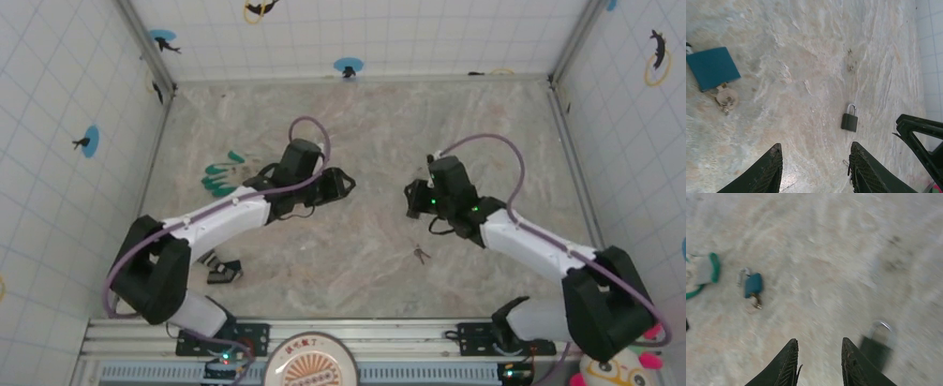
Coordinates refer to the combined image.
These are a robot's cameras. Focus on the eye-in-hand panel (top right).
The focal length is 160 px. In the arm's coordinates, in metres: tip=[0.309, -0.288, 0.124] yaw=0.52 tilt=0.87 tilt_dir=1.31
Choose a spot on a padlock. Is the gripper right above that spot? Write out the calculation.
Padlock: pixel (850, 119)
Going straight down, the gripper lands at: (753, 133)
Gap right in the picture ~ 0.162 m
Gap up in the picture ~ 0.012 m
Picture right, in the arm's axes = (cos(yaw), sin(yaw)) = (cos(0.52), sin(0.52)) = (0.868, 0.497)
Picture up, in the arm's axes = (-sin(yaw), cos(yaw)) = (-0.497, 0.868)
Move = gap right * picture right + gap up * picture up = 0.162 * (0.868, 0.497) + 0.012 * (-0.497, 0.868) = (0.135, 0.091) m
New position = tip + move = (0.309, -0.288) + (0.135, 0.091) = (0.444, -0.197) m
Length of the move = sqrt(0.135**2 + 0.091**2) = 0.163 m
Lined up (within 0.02 m)? 0.163 >= 0.02, so no
